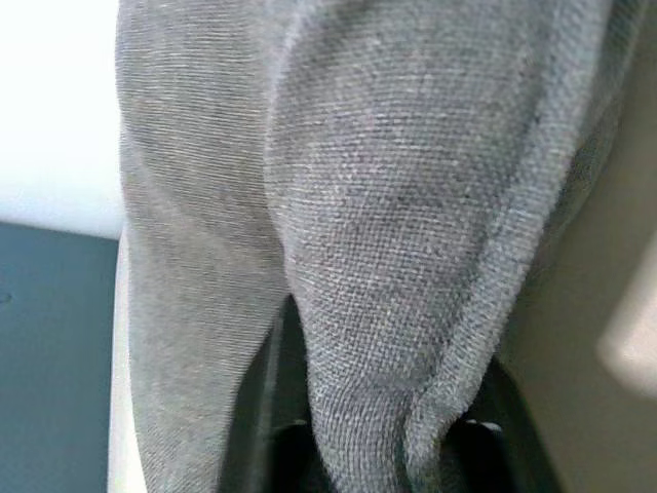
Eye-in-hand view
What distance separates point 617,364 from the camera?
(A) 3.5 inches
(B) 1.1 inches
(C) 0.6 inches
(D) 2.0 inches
(A) 3.5 inches
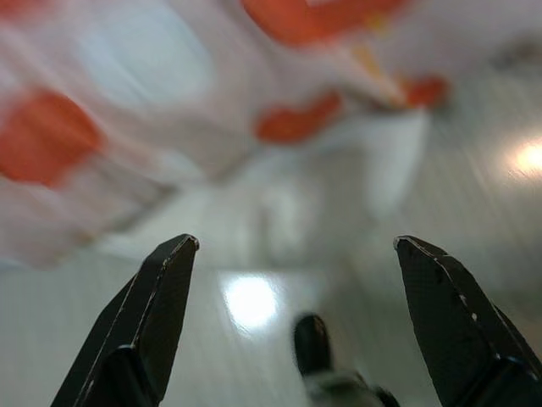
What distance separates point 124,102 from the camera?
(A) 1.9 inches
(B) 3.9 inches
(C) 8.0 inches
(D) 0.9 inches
(C) 8.0 inches
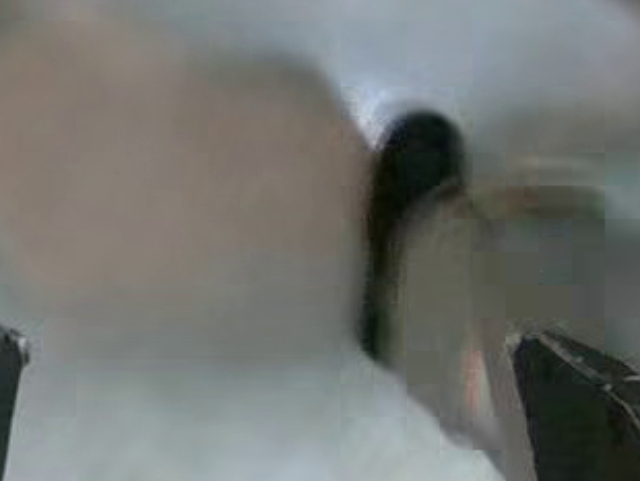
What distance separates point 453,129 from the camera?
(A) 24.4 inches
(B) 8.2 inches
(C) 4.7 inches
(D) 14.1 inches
(A) 24.4 inches
